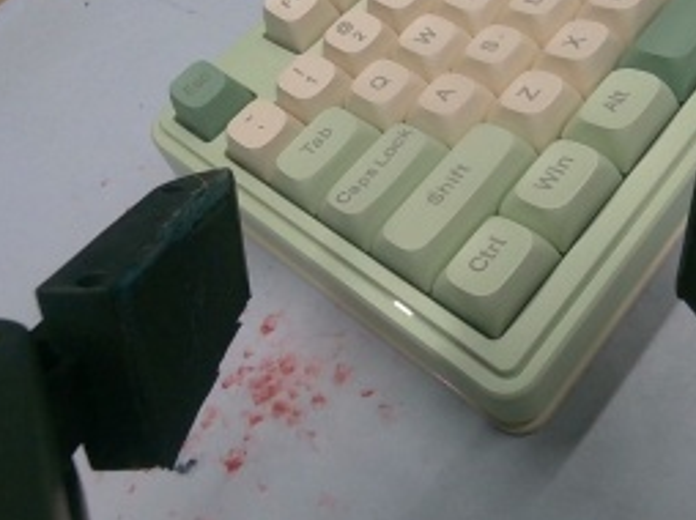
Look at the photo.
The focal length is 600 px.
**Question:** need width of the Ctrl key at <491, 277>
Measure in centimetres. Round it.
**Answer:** The Ctrl key at <491, 277>: about 2 centimetres.

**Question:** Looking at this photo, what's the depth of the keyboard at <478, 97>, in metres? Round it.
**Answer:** Roughly 0.14 metres.

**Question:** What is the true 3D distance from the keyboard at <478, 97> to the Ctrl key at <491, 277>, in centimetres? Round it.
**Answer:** It's about 5 centimetres.

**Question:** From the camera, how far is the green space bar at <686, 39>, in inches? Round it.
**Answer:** Looks like 5 inches.

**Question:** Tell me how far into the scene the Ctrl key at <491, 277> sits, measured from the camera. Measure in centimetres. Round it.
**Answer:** Around 12 centimetres.

